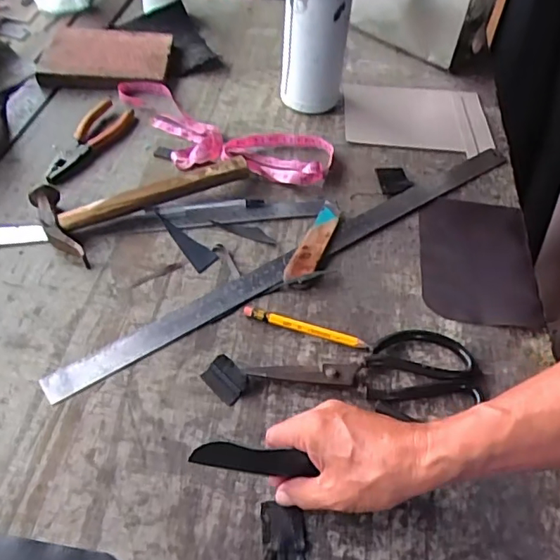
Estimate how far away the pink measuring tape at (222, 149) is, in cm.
70.5
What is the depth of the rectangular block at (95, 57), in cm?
82.1
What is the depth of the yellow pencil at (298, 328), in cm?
51.8
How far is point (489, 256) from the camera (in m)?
0.596
